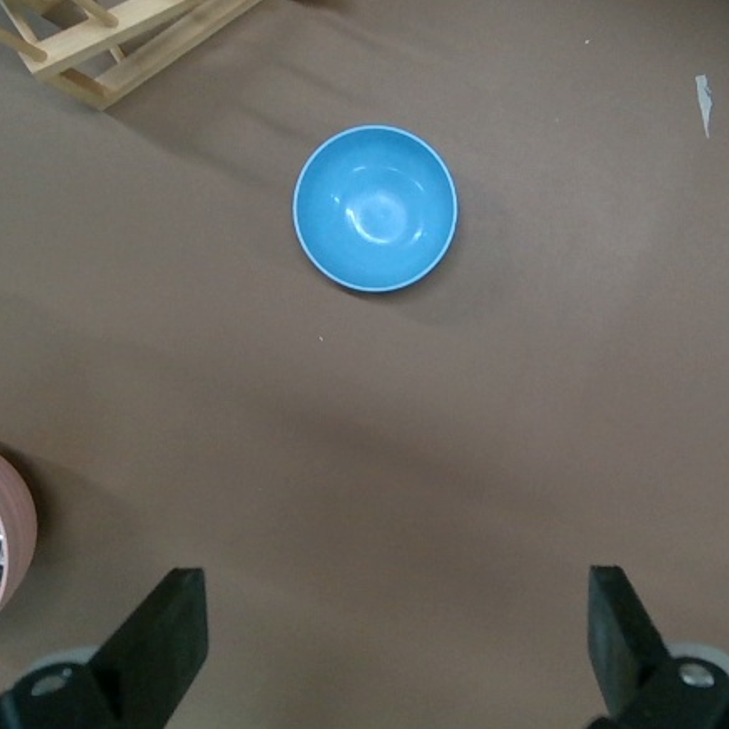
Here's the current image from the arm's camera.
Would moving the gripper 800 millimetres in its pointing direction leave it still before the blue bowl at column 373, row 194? No.
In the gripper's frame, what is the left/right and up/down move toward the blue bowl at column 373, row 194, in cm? Left by 4.8 centimetres and up by 14.8 centimetres.
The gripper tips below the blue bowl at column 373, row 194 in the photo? Yes.
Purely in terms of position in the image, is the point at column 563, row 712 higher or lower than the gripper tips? Lower.
